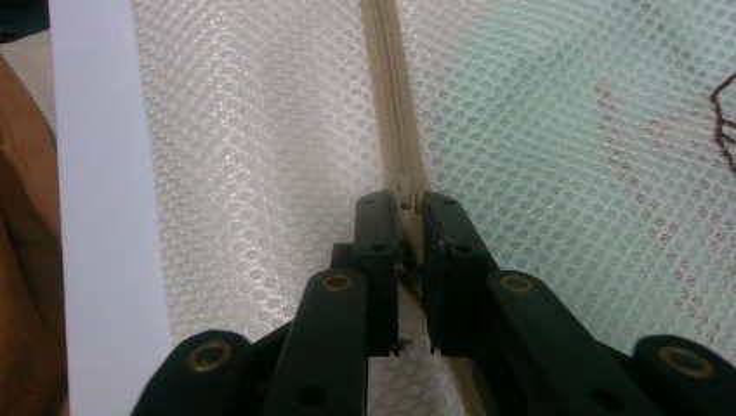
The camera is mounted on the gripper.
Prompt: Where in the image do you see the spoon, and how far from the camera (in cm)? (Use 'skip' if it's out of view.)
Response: skip

Prompt: Give the pixel coordinates of the zipper. (Use 'skip' if it's out of view.)
Response: <393, 130>

